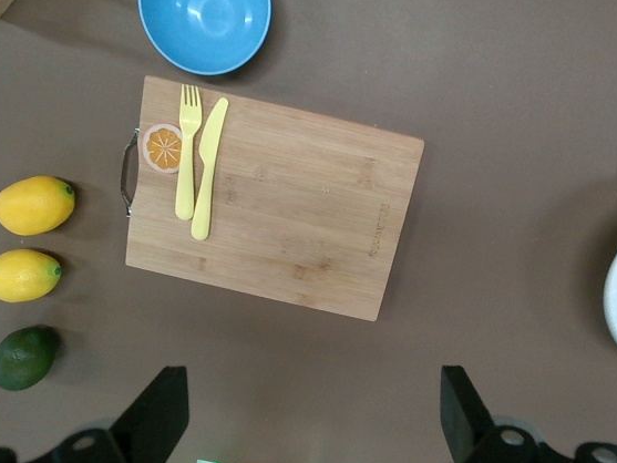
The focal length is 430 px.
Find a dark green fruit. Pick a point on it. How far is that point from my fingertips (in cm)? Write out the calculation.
Where the fingertips would meet: at (315, 375), depth ≈ 16.4 cm
Dark green fruit: at (24, 357), depth ≈ 53.0 cm
Ahead = object depth - fingertip depth = 53.0 - 16.4 = 36.6 cm
Right of the fingertips ≈ -38.5 cm
Down from the fingertips ≈ 11.7 cm
Distance = √(ahead² + right² + down²) = √(36.6² + (-38.5)² + 11.7²) = 54.4 cm
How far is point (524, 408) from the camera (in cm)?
58.9
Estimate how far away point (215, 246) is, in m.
0.53
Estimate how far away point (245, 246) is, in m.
0.53
